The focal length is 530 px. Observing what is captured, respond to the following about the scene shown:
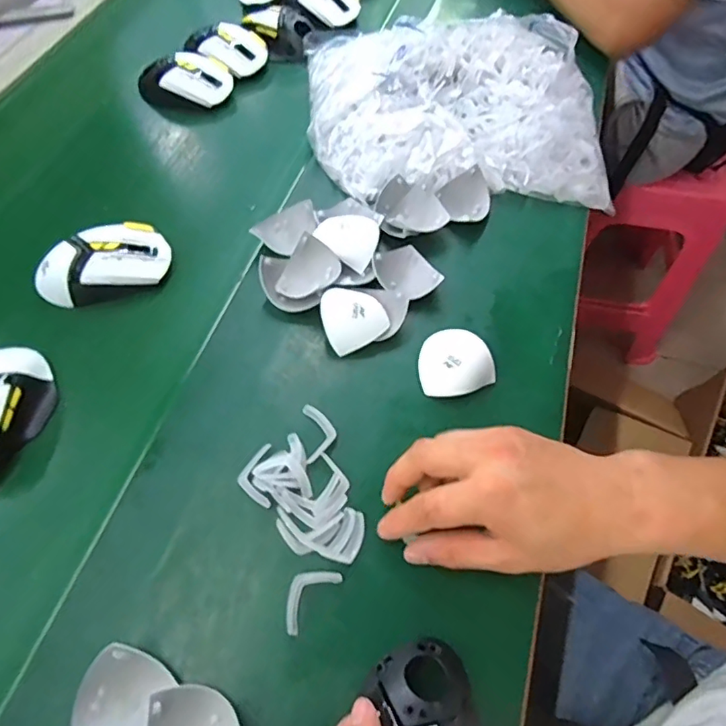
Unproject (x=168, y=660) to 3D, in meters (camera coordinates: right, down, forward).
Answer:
(-0.124, 0.189, 0.337)

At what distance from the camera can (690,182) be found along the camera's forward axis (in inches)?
37.24

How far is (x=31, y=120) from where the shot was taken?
66.7 cm

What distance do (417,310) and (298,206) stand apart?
6.05 inches

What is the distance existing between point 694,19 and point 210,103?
2.060 ft

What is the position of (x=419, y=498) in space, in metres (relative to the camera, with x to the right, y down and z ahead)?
(0.036, 0.087, 0.339)

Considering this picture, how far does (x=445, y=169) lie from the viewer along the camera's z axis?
54.2 centimetres

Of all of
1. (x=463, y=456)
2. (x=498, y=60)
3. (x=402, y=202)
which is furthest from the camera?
(x=498, y=60)

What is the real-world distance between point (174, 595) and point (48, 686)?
3.56 inches

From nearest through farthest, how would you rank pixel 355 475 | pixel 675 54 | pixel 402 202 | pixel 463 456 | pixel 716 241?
pixel 463 456 < pixel 355 475 < pixel 402 202 < pixel 675 54 < pixel 716 241

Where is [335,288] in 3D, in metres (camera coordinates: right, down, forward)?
(-0.024, -0.065, 0.460)

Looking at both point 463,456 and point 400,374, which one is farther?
point 400,374

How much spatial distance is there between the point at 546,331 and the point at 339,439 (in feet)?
0.70

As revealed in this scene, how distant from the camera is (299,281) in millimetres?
471

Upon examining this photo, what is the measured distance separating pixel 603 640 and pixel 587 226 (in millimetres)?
395

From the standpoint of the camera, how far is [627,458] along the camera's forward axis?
341 millimetres

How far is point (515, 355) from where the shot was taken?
0.46 metres

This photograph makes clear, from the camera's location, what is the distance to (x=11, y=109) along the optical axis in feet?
2.11

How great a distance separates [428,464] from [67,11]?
0.79 metres

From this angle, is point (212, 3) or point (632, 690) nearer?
point (632, 690)

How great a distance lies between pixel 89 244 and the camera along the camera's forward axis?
0.47 metres

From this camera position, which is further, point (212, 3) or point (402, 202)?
point (212, 3)

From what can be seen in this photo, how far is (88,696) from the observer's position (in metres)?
0.32
